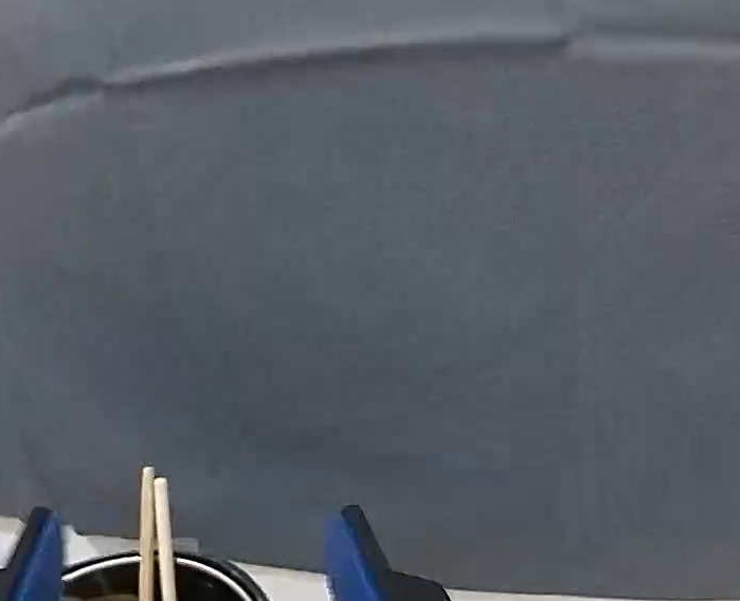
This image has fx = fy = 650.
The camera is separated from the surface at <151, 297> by 33.0 cm.
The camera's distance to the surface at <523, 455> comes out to 32.7 cm.
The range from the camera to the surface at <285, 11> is 25.6 cm.
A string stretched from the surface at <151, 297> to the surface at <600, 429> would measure 24.2 cm.
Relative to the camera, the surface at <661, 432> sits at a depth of 30.4 cm.
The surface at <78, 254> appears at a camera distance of 32.6 cm.
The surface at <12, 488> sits 43.8 cm from the camera.
